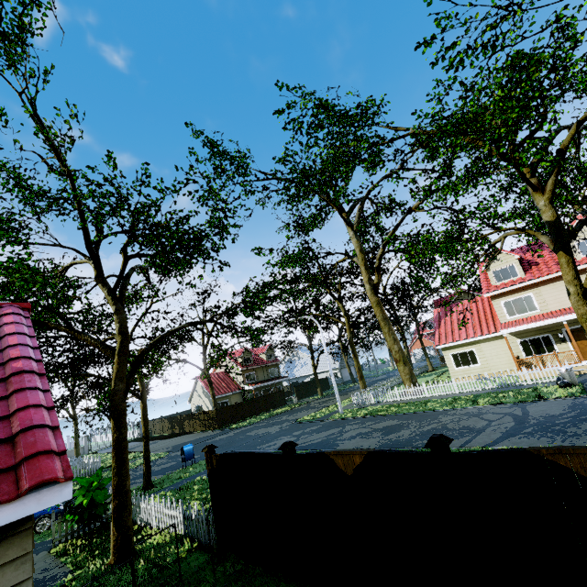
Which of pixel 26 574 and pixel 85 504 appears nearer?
pixel 26 574

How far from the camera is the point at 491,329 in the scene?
23203mm

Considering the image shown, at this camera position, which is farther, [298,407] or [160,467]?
[298,407]

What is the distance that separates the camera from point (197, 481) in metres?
14.0

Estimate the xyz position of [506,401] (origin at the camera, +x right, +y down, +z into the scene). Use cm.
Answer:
(1158, 585, 1594)

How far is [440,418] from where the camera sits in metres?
15.9

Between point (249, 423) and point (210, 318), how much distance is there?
24.2 metres

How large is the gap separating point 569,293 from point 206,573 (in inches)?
453

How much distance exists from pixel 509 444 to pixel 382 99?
25.1 metres

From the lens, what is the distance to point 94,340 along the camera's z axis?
9469 mm

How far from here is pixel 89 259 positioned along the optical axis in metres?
11.8

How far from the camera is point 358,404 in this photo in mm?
26062

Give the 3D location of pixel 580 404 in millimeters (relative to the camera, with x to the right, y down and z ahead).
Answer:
(12527, 4871, 12828)

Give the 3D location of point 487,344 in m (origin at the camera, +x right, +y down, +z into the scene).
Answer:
(15.57, 4.09, 23.56)

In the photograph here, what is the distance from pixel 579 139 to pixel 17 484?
18.8 metres

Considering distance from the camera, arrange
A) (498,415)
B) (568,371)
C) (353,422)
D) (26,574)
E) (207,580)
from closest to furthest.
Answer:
1. (26,574)
2. (207,580)
3. (498,415)
4. (568,371)
5. (353,422)

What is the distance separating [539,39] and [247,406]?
38239 mm

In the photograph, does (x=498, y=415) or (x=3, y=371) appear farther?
(x=498, y=415)

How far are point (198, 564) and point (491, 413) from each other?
14.4 meters

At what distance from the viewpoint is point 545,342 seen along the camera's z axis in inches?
811

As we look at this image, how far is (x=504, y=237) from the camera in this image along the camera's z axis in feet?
38.4

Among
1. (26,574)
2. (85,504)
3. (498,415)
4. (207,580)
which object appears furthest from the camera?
(498,415)

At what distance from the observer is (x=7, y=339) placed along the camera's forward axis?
520 centimetres
